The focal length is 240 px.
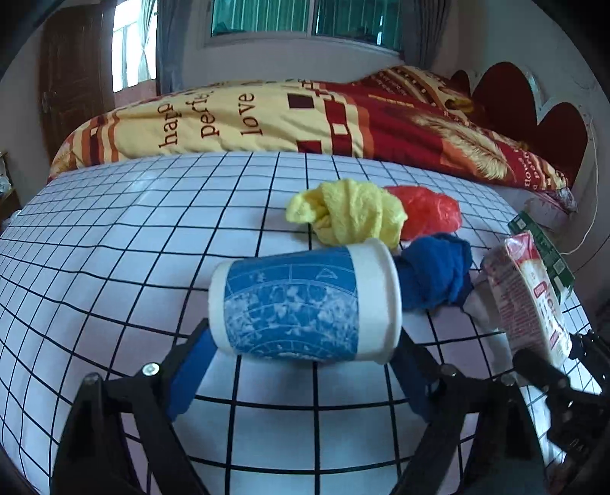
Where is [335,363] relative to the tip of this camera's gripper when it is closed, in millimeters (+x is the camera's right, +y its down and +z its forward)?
(23, 28, 1)

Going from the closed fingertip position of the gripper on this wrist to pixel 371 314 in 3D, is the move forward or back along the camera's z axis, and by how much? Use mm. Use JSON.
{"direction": "back", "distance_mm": 40}

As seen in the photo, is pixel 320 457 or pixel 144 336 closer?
pixel 320 457

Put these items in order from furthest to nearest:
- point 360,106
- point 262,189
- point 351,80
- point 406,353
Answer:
point 351,80 > point 360,106 > point 262,189 > point 406,353

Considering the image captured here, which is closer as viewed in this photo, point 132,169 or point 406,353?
point 406,353

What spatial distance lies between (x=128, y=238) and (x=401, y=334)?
0.254 metres

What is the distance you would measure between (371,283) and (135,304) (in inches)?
6.51

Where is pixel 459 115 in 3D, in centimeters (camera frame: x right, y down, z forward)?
(87.2, -78.1, 84.7)

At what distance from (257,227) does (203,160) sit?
22.1 centimetres

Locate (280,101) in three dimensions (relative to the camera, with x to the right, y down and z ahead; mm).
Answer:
(-33, -293, 359)

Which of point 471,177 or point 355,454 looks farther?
point 471,177

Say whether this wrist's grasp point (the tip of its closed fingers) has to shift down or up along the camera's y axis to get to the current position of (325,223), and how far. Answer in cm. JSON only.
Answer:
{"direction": "up", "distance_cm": 6.5}

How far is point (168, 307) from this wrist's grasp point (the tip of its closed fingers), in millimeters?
96

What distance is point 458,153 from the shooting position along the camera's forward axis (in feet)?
1.236

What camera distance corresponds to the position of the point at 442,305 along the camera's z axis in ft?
0.538

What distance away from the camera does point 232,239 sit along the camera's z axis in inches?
8.14

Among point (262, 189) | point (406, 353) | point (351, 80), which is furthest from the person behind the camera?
point (351, 80)

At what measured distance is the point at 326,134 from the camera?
37.9cm

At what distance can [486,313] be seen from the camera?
141 mm

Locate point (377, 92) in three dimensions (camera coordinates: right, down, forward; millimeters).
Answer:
(305, -646, 688)

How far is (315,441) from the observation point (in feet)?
0.315

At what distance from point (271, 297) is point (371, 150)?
396mm

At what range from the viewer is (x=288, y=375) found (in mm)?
124

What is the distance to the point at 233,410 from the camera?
0.105 m

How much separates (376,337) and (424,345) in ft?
0.262

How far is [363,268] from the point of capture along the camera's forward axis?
98 millimetres

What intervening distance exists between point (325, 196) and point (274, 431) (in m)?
0.168
